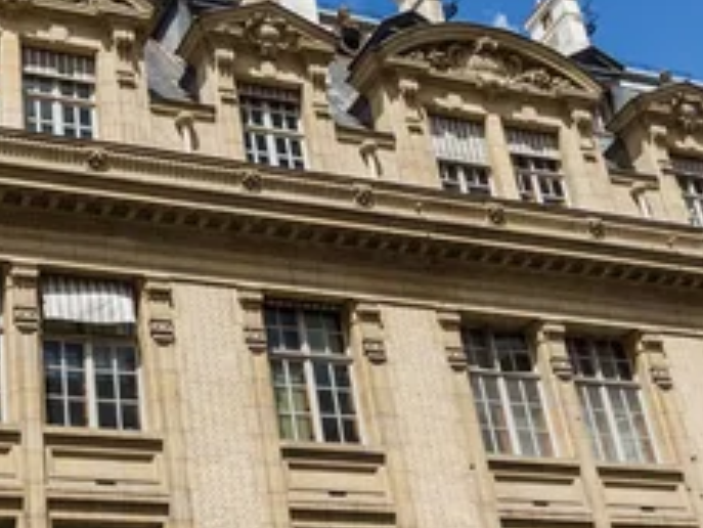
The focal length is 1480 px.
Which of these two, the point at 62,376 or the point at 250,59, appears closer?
the point at 62,376

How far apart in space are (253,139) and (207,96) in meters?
0.96

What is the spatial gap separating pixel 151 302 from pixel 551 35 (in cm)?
1502

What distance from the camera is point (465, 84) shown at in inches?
968

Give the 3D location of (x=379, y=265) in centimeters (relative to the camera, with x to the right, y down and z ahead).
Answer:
(39, 2, 2148)

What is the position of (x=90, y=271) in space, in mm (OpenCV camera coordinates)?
(-3427, 101, 19295)

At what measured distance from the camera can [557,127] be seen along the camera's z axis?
2534 cm

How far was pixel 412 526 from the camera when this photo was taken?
19.5m

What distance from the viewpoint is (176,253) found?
20.0 metres

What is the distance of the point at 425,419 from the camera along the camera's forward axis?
20500mm

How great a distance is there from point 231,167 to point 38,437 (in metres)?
5.19

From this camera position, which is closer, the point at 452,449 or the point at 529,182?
the point at 452,449

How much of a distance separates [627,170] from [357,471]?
899 cm

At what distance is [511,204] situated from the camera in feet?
76.0

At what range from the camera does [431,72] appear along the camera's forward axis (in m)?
24.3

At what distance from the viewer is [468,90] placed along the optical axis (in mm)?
24641

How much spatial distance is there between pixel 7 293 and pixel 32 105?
3.23 metres

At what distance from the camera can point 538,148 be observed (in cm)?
2505

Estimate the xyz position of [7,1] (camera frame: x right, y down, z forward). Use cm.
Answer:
(-492, -376, 2084)

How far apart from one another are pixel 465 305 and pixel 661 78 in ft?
30.6
